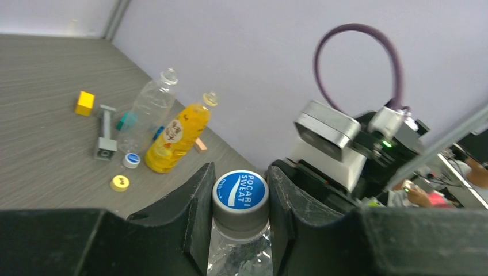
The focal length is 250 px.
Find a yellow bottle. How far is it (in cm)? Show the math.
Location: (171, 146)
Edge pixels: (171, 121), (194, 141)
Size in the image = √((194 − 171)² + (141 − 121)²) = 30 px
Real size ≈ 6.1 cm
Depth = focal length × real size ÷ size in the image = 250 × 6.1 ÷ 30 = 50.8 cm
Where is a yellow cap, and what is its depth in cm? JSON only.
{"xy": [119, 184], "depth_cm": 45.4}
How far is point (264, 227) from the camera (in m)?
0.132
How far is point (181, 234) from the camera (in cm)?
7.0
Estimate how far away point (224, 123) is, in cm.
84.5
